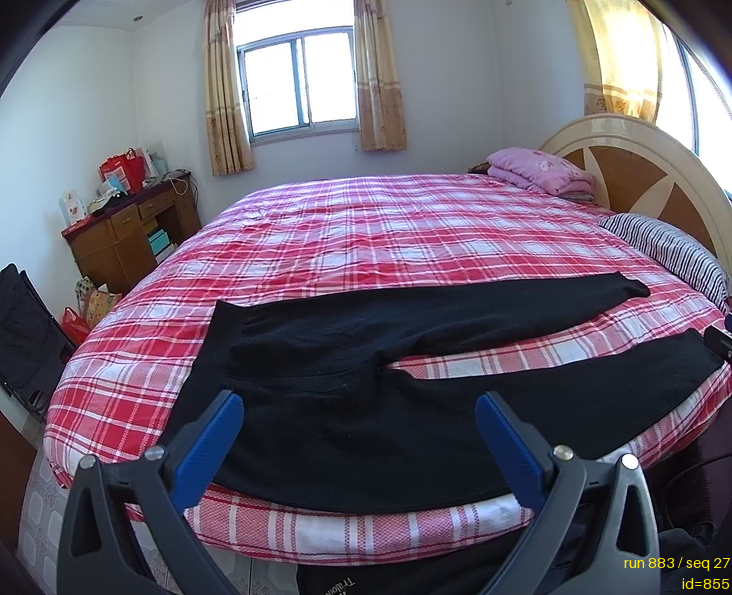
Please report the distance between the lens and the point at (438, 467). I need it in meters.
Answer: 0.220 meters
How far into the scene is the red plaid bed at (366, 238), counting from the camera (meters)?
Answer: 0.644 meters
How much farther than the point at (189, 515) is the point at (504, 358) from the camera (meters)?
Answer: 0.135 meters
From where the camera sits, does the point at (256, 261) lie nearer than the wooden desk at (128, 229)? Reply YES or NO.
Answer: YES
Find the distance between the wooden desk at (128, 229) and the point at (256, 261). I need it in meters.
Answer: 1.489 meters
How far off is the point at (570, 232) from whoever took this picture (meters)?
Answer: 0.656 meters
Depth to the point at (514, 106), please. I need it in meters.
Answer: 1.547 meters
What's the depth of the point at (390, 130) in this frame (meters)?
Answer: 1.830 meters
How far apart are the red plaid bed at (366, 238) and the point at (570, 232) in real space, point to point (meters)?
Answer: 0.641 meters
